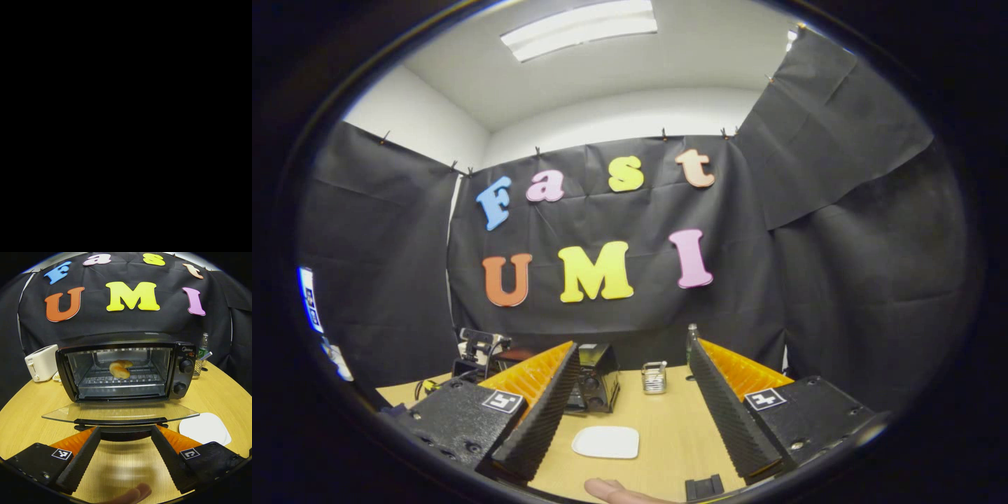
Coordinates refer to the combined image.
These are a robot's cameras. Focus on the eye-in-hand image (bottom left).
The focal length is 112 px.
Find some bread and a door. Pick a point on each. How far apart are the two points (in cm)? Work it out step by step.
Bread: at (119, 369), depth: about 32.2 cm
Door: at (120, 413), depth: about 28.8 cm
Offset in the image plane: about 14.0 cm
Depth offset = 32.2 - 28.8 = 3.4 cm
Distance = sqrt(offset in the image plane^2 + depth offset^2) = sqrt(14.0^2 + 3.4^2) = 14.4 cm
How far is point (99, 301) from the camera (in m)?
0.524
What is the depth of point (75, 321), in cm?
57.7
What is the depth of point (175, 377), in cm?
25.8
